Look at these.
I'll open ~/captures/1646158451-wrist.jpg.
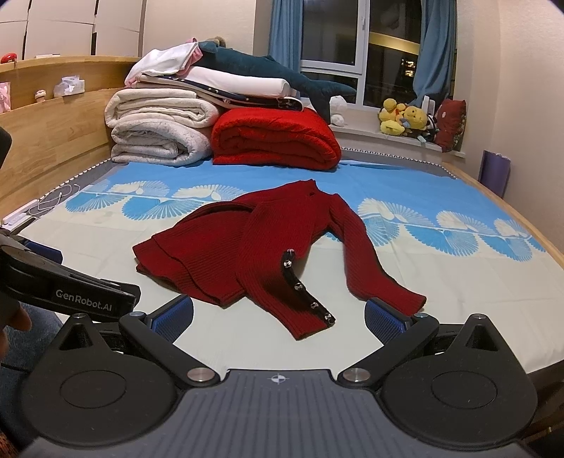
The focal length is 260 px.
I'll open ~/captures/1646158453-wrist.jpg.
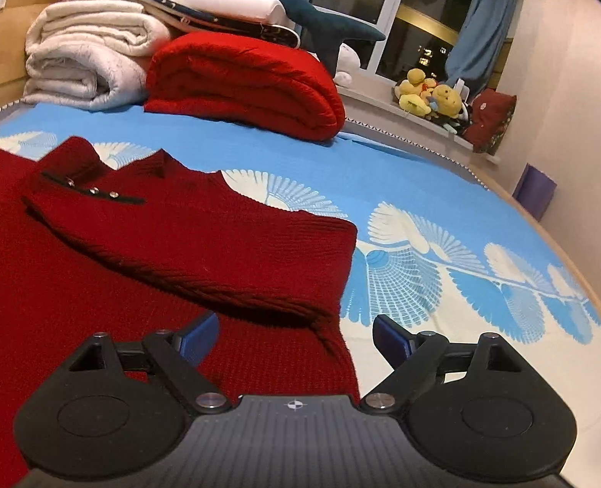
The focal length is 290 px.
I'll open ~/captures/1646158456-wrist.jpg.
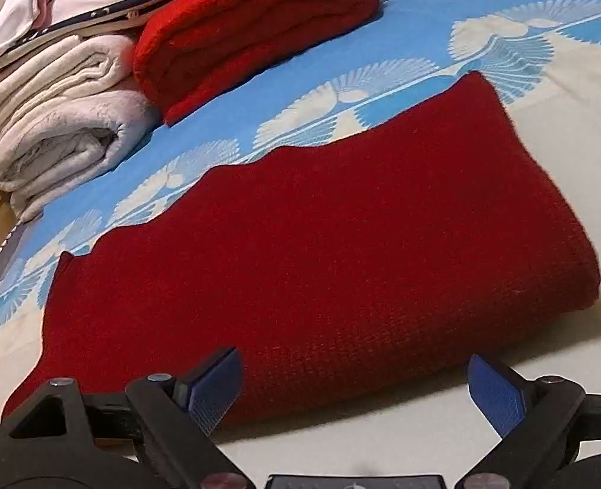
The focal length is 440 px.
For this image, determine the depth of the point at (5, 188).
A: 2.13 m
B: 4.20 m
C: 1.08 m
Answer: C
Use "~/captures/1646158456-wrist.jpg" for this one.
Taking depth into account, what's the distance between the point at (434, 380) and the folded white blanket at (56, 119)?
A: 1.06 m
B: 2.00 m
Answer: A
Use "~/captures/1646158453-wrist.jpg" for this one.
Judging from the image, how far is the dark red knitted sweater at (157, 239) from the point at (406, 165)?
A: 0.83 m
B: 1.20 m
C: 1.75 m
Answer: A
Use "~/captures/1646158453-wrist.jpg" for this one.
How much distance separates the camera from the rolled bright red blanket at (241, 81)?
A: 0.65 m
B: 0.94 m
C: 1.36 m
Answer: A
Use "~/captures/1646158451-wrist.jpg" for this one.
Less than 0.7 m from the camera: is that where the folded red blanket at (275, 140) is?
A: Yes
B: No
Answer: B
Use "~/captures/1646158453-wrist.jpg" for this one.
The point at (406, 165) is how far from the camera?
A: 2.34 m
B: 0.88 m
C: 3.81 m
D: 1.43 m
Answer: B
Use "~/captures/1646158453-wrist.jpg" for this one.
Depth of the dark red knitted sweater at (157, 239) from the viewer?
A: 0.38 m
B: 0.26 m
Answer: B
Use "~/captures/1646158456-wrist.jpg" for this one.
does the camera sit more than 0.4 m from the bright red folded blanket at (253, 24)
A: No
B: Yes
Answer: B
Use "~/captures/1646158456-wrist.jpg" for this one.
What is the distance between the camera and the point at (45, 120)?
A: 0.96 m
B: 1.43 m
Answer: A
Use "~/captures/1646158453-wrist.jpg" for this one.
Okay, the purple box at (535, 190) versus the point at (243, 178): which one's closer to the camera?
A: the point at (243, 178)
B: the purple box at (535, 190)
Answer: A
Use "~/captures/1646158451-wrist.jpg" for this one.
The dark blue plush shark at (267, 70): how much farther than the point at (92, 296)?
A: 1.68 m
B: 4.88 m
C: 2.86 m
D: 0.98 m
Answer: D
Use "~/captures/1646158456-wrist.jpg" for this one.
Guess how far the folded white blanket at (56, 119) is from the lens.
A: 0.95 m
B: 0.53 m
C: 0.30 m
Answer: A
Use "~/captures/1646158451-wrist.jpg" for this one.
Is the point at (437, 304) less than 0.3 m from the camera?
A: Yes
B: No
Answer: B
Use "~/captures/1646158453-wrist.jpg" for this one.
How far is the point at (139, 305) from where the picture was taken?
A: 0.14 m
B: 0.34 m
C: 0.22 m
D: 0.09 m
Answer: C
